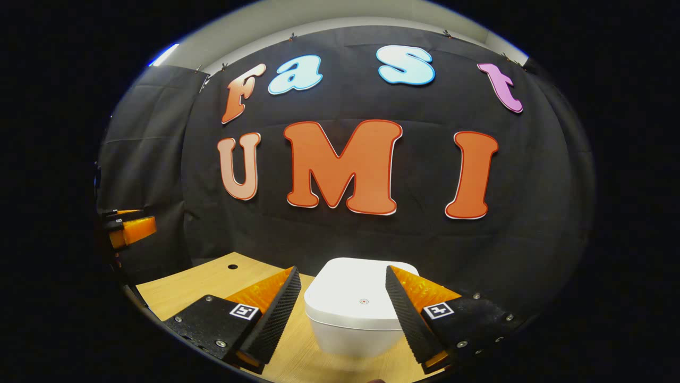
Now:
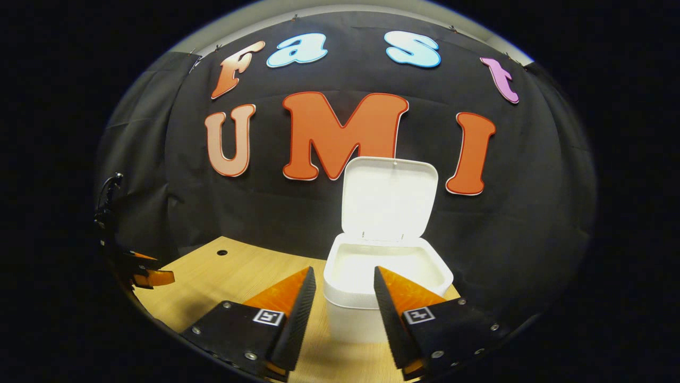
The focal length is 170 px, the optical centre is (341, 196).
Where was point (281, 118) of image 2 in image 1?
[283, 147]
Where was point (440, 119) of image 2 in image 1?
[437, 142]
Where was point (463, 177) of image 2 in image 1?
[464, 201]
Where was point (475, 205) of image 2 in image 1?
[478, 227]
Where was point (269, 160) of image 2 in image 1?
[275, 187]
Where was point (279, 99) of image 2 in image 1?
[280, 129]
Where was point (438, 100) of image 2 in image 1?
[434, 120]
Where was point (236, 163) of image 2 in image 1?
[246, 188]
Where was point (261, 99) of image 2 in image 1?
[265, 128]
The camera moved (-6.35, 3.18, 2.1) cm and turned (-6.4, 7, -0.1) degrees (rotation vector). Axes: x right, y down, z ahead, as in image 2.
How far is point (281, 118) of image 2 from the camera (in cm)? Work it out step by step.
Match in image 1: (283, 147)
Lens distortion: too large to triangulate
Depth by eye ≈ 42.5 cm
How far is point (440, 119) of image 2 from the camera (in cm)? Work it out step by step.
Match in image 1: (437, 142)
Lens distortion: too large to triangulate
Depth by eye ≈ 36.4 cm
